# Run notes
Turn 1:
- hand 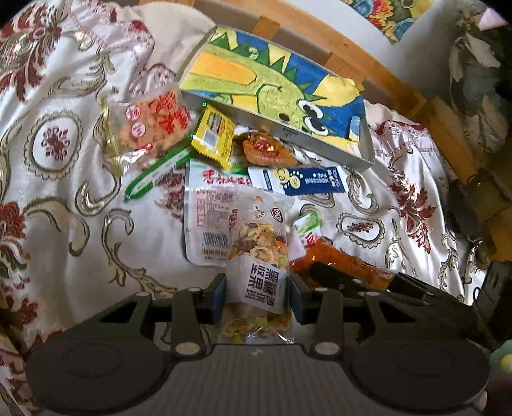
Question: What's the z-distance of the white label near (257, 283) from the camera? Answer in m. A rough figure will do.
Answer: About 0.13 meters.

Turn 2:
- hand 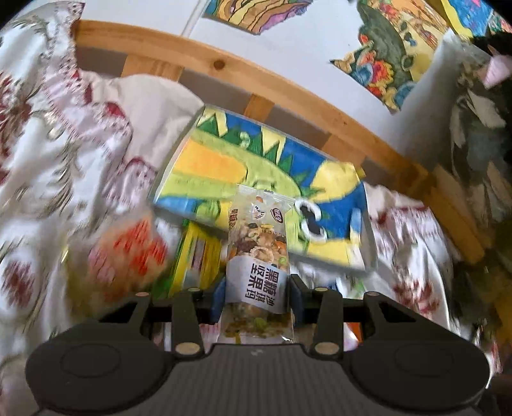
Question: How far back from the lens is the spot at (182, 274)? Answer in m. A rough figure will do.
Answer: About 0.21 meters.

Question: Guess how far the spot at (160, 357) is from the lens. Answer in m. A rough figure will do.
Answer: About 0.05 meters.

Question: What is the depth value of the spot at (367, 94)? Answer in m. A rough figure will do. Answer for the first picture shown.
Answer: About 0.52 meters.

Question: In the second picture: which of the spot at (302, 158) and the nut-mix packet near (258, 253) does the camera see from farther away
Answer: The spot at (302, 158).

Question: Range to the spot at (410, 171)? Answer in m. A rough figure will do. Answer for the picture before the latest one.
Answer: About 0.40 meters.

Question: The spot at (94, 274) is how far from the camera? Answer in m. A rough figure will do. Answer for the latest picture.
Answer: About 0.16 meters.

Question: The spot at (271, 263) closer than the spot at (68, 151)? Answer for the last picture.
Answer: Yes.

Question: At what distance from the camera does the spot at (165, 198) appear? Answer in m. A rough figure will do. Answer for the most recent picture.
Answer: About 0.30 meters.

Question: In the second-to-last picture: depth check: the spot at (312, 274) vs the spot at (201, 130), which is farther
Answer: The spot at (201, 130).

